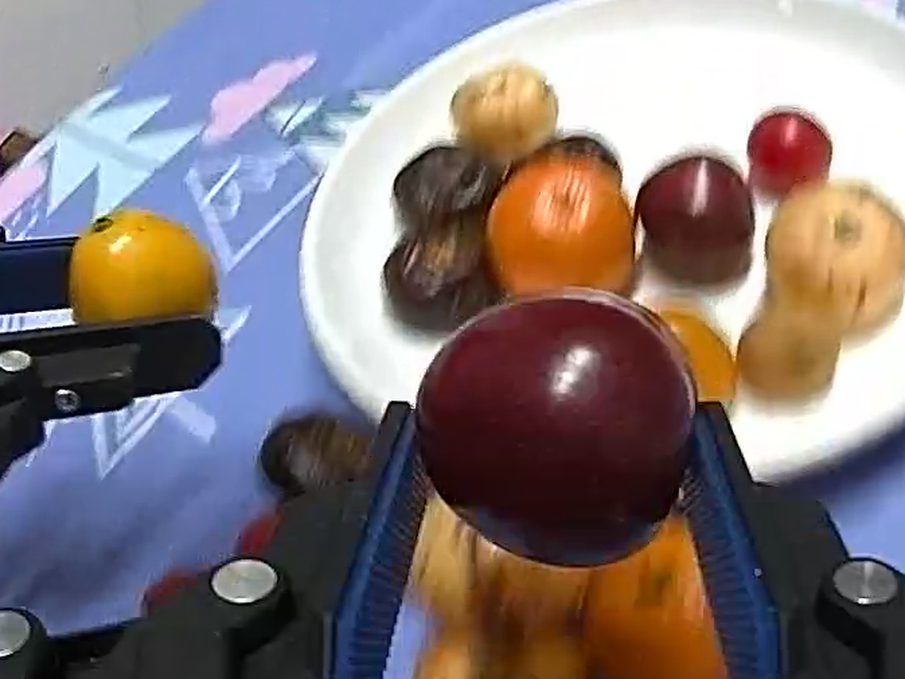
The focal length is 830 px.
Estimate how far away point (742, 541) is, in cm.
8.5
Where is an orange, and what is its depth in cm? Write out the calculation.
Position in the image: (560, 219)
Endpoints: (488, 227), (634, 222)
Apparent span = √((634 − 488)² + (227 − 222)²) = 146 px
Actual span ≈ 4.7 cm
Distance = focal length × actual span ÷ apparent span = 830 × 4.7 ÷ 146 = 26.7 cm
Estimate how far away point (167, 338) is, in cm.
16.0
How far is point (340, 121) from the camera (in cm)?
41.9
